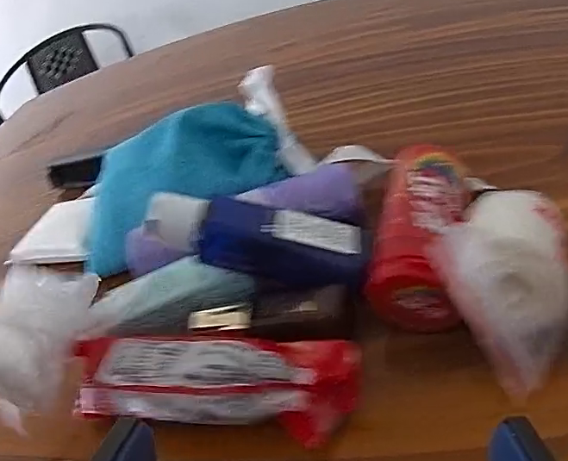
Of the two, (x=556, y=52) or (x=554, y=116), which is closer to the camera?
(x=554, y=116)

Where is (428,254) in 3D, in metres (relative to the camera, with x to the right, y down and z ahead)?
(0.048, 0.008, 0.174)

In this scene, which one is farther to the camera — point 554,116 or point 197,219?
point 554,116

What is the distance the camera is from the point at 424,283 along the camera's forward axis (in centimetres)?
17.0

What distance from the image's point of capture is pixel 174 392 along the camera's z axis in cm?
16.6

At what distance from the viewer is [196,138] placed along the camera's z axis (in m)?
0.268

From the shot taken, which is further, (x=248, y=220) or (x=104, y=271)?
(x=104, y=271)

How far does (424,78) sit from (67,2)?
2005mm

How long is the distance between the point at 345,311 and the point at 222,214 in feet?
0.189

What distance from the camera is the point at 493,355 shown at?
0.160 metres

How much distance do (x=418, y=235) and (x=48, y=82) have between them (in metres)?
1.978

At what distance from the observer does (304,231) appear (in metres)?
0.199

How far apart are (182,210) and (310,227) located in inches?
1.91

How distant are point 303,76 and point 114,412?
0.332 meters

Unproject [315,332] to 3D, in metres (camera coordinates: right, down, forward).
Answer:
(0.011, 0.035, 0.184)

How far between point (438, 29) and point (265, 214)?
347mm

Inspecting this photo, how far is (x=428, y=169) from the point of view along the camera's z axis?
0.711ft

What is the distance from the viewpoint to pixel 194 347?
17.3 cm

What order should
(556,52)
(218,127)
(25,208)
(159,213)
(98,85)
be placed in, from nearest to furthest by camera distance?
1. (159,213)
2. (218,127)
3. (556,52)
4. (25,208)
5. (98,85)

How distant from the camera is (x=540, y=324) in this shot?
14.8 cm

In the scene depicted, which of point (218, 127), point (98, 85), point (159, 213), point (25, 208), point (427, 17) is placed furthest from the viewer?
point (98, 85)

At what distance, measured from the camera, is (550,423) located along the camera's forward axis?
138 mm

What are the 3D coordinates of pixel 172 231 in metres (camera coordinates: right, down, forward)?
(-0.042, 0.000, 0.197)
